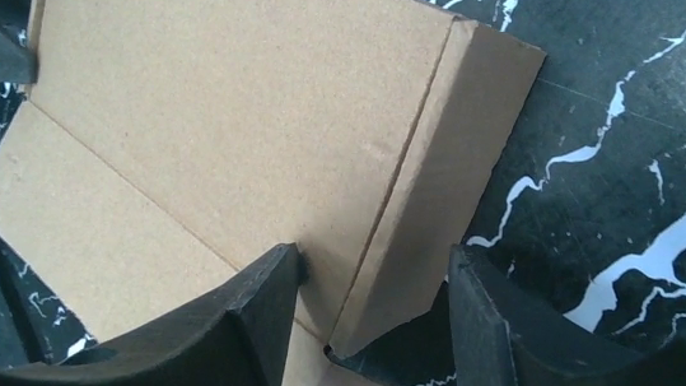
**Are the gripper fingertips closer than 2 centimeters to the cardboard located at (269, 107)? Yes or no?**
No

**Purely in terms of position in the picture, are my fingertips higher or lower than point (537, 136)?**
Lower

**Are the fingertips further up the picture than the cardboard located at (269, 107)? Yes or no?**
No

